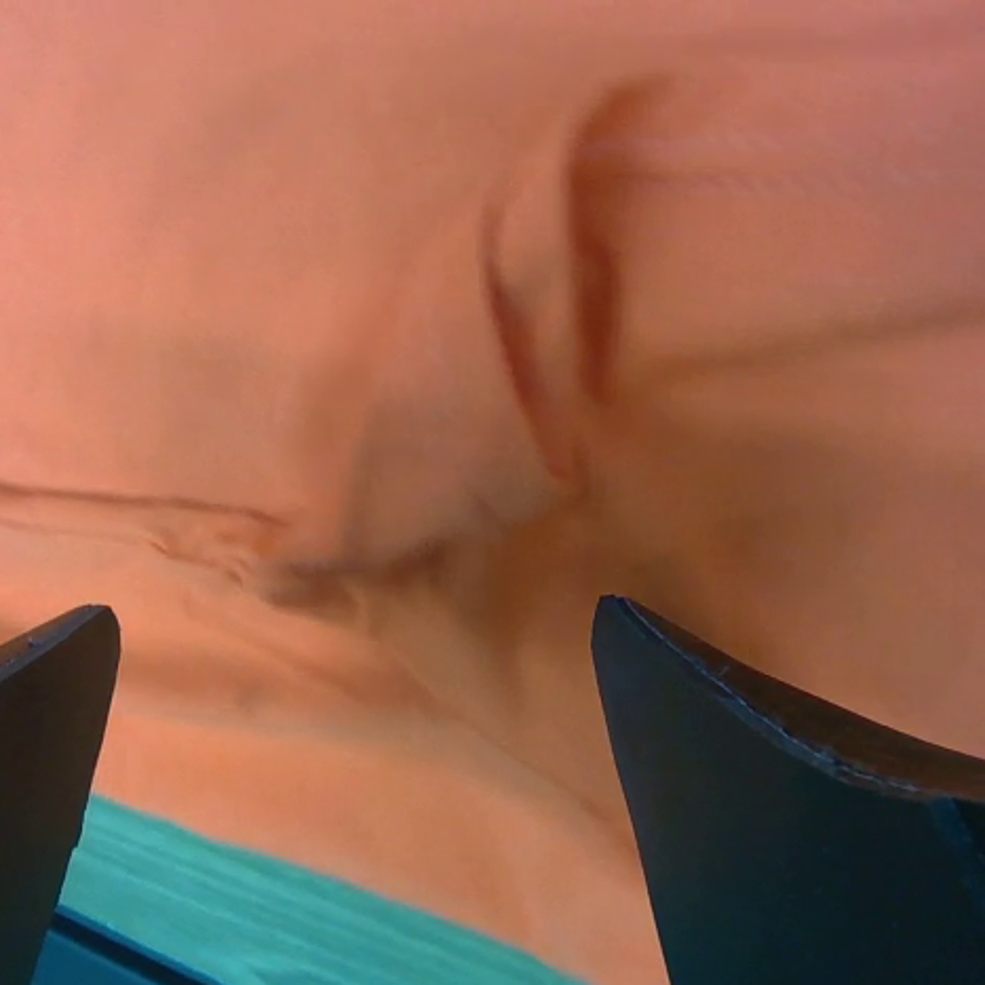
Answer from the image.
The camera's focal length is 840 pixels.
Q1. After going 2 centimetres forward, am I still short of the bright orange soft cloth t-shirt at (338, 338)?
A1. Yes.

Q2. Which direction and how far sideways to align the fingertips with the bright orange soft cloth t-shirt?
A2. 0.3 centimetres to the left.

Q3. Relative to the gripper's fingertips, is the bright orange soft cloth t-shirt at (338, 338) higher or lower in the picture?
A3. Higher.

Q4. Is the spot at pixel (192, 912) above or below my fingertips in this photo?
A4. Below.

